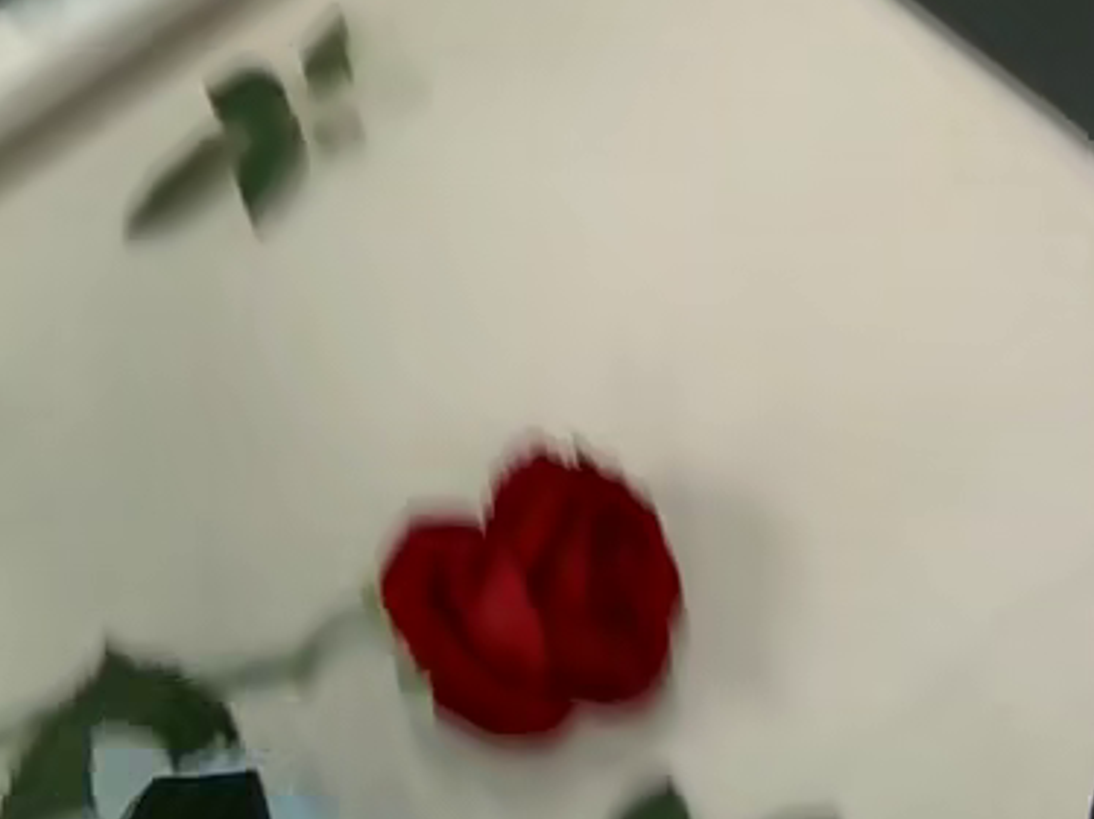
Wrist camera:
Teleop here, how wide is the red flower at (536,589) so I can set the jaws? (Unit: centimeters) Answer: 8.6
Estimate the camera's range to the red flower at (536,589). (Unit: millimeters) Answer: 334
